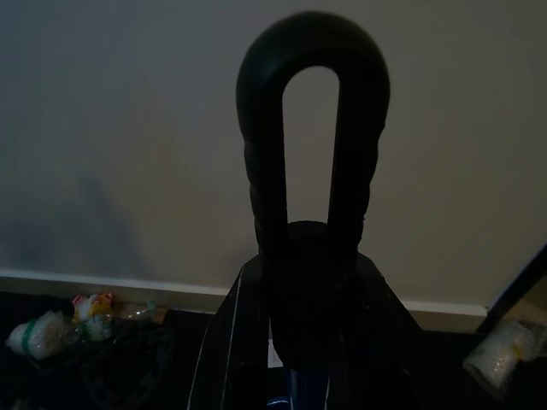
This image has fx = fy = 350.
Which is nearer to us in this shot, the spot at (241,274) or the spot at (55,266)?
The spot at (241,274)
The spot at (72,346) vs the spot at (260,220): is the first one farther from the camera? Reply YES or NO.
YES
Which of the two, the spot at (267,191) or the spot at (155,282), is further from the camera?
The spot at (155,282)
